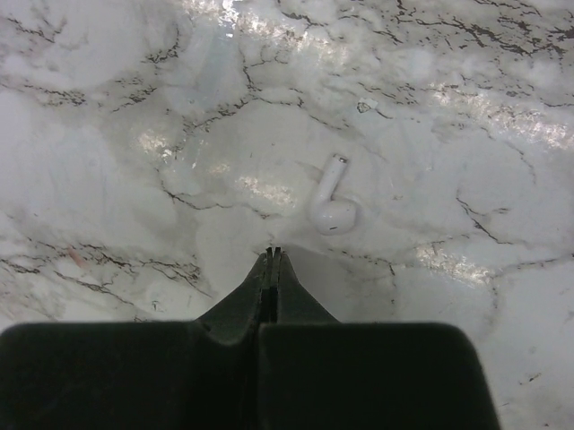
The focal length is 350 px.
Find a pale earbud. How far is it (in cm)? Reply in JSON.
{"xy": [332, 215], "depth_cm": 14.9}
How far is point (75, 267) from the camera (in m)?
0.186
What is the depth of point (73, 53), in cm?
15.1
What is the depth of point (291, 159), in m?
0.145
